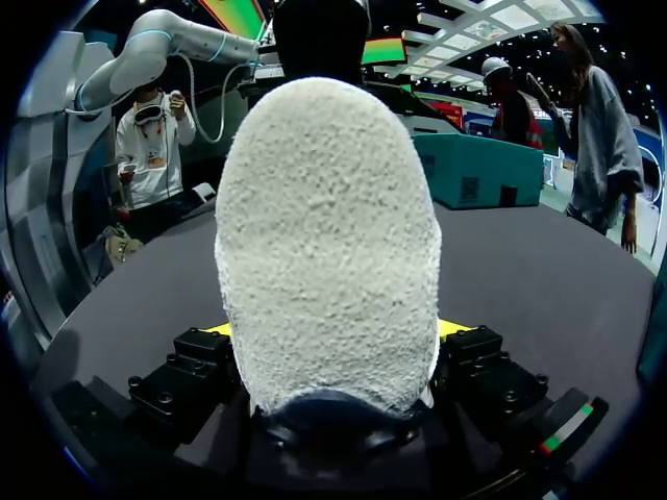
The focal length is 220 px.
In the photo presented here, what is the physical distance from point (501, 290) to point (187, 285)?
0.316 meters

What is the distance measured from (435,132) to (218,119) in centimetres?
269.8

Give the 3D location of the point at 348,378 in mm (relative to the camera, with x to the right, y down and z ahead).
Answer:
(3, 36, 49)

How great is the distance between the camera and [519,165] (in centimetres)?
33.1

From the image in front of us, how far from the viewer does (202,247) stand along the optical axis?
0.961ft

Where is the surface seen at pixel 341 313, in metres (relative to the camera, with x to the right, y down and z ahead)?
(0.001, 0.017, 0.050)

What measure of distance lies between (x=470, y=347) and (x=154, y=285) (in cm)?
30.4

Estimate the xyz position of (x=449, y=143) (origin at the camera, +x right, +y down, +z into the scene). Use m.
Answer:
(0.201, -0.175, 0.337)

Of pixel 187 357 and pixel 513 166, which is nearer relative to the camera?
pixel 187 357

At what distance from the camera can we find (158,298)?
0.575 ft

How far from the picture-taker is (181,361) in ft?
0.176

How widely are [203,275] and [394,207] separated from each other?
0.789 ft

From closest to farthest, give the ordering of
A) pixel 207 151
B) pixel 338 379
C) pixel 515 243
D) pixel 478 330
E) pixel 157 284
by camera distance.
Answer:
pixel 338 379
pixel 478 330
pixel 157 284
pixel 515 243
pixel 207 151

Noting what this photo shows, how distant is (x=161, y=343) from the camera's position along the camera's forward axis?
0.120m

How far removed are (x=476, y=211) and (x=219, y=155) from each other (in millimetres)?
2720

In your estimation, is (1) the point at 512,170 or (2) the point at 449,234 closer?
(2) the point at 449,234

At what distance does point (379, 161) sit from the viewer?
0.050 m

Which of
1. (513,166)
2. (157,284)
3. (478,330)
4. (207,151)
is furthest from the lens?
(207,151)

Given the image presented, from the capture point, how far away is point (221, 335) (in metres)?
0.072

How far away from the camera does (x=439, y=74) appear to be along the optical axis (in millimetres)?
4599

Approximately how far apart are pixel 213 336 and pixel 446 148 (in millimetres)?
429

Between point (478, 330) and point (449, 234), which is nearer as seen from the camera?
point (478, 330)

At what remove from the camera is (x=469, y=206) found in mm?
361
